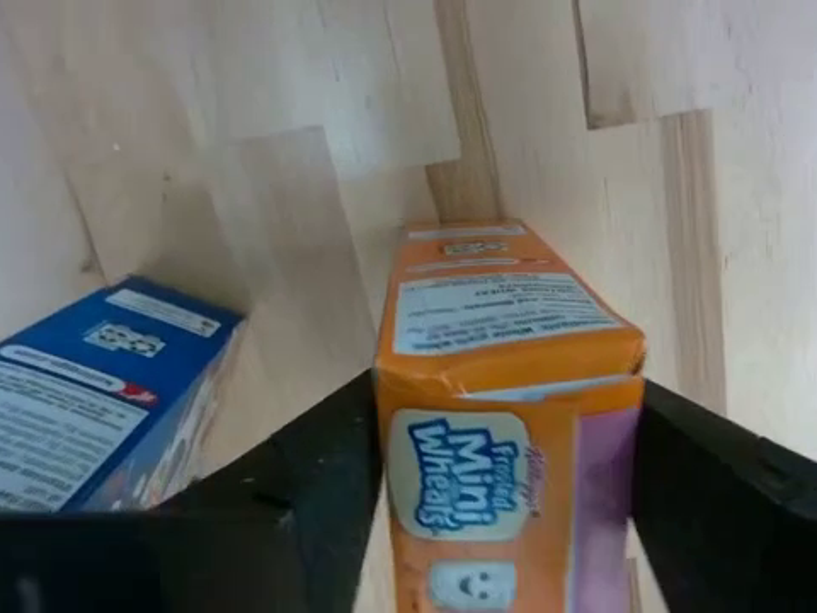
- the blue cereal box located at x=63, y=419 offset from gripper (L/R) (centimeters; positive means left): +9.4
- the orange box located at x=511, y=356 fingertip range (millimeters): 28
